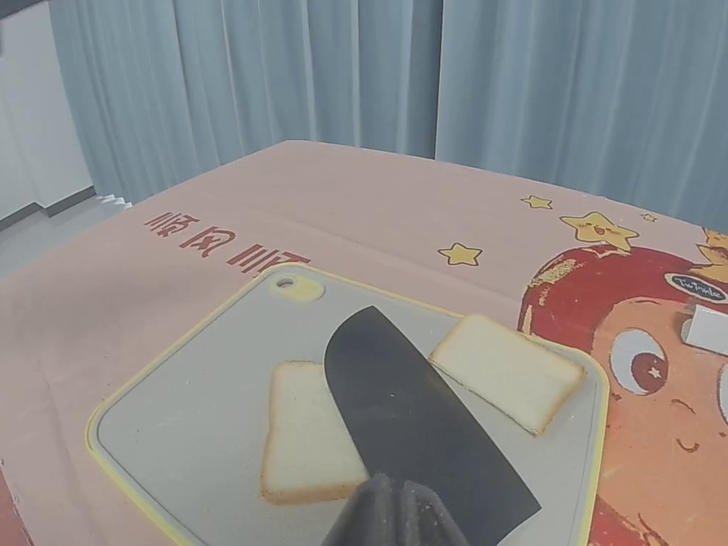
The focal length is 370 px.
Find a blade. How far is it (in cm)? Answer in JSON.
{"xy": [416, 433], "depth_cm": 17.3}
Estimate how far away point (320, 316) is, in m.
0.252
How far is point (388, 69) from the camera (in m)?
0.941
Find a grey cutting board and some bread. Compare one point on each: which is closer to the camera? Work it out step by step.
Grey cutting board: pixel (180, 433), depth ≈ 17.7 cm
Bread: pixel (507, 369), depth ≈ 20.5 cm
Compare the depths: 17.7 < 20.5
Closer to the camera: grey cutting board
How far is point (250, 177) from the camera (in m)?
0.483
